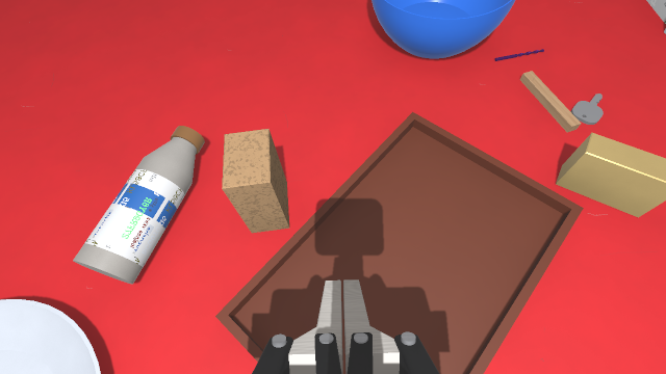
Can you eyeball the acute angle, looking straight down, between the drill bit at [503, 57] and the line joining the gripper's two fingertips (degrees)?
11 degrees
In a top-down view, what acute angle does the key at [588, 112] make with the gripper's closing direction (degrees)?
47 degrees
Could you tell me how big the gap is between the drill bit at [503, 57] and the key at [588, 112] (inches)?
3.1 in
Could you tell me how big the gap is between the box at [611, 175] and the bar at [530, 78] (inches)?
1.7 in
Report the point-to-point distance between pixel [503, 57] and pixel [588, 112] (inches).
4.4 in
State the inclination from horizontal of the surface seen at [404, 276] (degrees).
0 degrees
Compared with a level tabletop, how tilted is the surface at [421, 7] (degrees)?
1 degree
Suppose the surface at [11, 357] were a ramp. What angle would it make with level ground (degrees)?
0 degrees
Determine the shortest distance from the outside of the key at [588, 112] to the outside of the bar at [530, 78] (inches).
0.3 in
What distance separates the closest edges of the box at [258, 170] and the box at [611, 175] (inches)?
10.1 in
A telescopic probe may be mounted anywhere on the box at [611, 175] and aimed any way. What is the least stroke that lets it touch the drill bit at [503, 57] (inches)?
6.0 in
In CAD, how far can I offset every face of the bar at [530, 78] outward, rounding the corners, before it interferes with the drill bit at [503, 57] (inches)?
1.3 in
